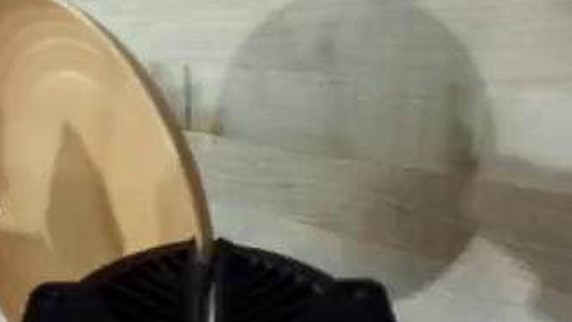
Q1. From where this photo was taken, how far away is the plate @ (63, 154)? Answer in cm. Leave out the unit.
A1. 23.0

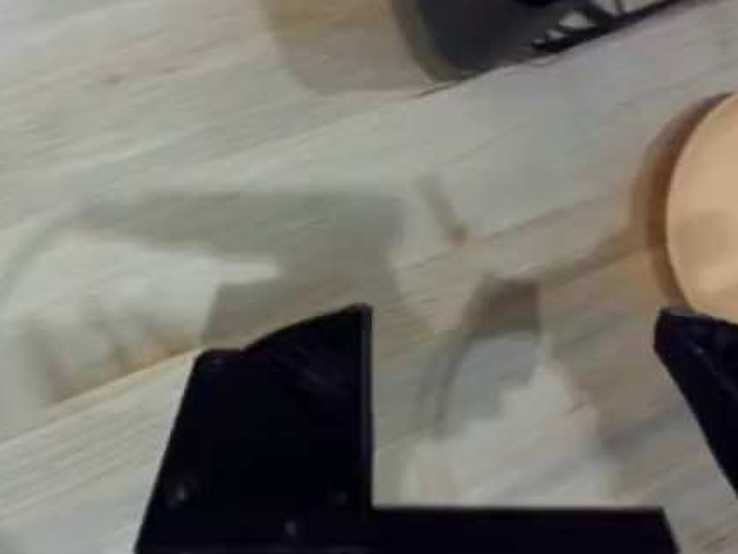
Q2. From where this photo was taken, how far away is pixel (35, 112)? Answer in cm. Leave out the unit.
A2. 32.4

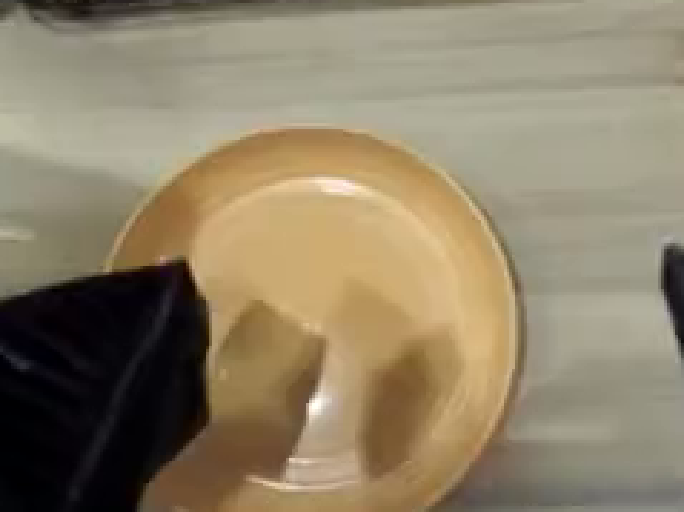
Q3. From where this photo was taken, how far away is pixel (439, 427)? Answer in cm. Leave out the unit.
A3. 44.3

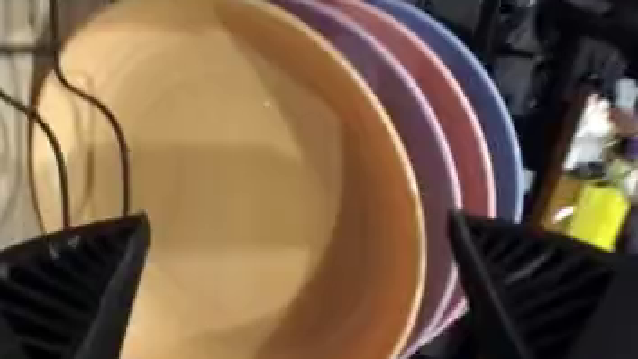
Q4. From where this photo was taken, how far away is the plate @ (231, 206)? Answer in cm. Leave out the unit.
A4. 28.7

